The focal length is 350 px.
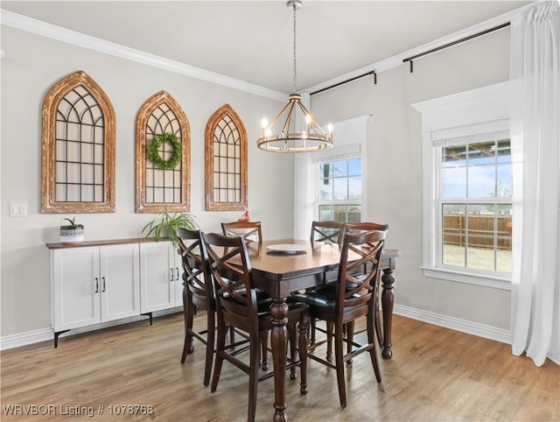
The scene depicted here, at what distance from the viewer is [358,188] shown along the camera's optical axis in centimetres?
438

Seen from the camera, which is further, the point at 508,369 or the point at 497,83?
the point at 497,83

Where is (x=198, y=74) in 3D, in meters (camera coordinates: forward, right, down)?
(4.17, -0.98, -1.64)

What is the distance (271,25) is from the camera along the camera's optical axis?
316 centimetres

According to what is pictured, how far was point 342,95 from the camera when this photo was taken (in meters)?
4.47

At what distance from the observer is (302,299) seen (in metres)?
2.36

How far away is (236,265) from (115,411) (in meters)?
1.10

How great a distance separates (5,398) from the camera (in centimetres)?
220

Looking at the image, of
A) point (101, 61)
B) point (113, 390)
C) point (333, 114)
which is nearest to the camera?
point (113, 390)

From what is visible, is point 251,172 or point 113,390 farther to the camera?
point 251,172

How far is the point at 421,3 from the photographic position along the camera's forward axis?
2816 millimetres

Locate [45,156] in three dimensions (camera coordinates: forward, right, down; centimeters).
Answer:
(315, -213, -50)

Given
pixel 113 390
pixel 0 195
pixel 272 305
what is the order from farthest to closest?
1. pixel 0 195
2. pixel 113 390
3. pixel 272 305

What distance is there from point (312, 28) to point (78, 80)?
2.29 m

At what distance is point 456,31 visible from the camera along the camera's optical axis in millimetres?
3271

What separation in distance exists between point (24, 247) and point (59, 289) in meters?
0.51

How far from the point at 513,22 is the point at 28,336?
501 cm

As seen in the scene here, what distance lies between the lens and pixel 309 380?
7.82 feet

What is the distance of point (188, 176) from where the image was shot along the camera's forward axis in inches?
161

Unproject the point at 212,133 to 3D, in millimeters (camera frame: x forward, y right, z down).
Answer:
(4309, -842, -962)

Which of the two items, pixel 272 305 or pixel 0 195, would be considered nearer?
pixel 272 305

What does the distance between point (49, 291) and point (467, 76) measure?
440 cm

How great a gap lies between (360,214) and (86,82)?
130 inches
